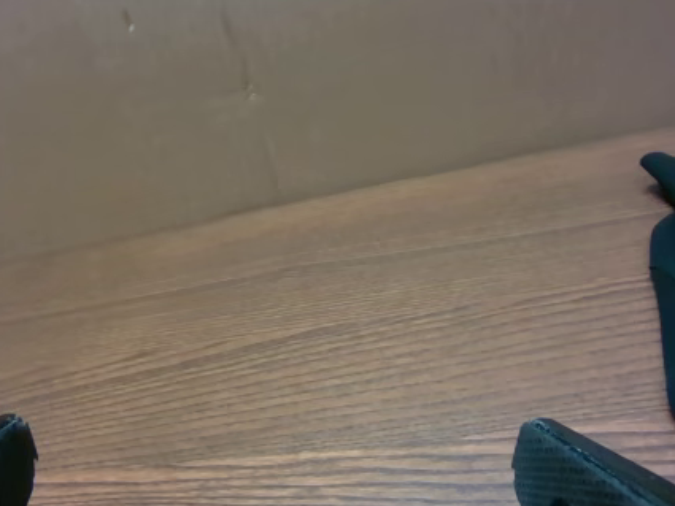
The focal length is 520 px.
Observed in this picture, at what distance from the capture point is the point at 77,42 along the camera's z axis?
53.7 cm

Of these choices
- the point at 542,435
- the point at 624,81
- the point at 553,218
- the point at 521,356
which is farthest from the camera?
the point at 624,81

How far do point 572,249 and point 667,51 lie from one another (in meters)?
0.287

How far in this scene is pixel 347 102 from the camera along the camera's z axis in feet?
1.923

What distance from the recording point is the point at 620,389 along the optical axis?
310mm

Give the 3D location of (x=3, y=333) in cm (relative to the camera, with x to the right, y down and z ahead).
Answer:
(-35.7, 8.7, 50.9)

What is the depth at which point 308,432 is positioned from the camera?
0.323 m

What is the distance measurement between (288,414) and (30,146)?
0.496 meters

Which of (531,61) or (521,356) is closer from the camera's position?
(521,356)

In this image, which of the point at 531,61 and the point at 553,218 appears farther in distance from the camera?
the point at 531,61

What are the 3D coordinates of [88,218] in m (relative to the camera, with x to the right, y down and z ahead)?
(-0.332, -0.047, 0.649)

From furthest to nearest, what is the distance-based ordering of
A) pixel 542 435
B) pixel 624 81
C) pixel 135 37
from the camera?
1. pixel 624 81
2. pixel 135 37
3. pixel 542 435

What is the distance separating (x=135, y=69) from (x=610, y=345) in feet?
1.711

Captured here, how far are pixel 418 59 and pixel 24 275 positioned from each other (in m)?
0.554

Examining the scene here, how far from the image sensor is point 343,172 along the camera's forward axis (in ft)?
2.061

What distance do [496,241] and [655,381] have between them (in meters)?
0.182

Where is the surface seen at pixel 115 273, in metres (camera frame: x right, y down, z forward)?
(-0.261, 0.024, 0.577)

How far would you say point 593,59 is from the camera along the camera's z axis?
22.51 inches

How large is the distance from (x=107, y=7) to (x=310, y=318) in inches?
15.67

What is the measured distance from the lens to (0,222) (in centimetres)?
65.1

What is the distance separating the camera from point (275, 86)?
1.883 ft

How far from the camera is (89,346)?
455mm

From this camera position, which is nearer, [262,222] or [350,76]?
[350,76]
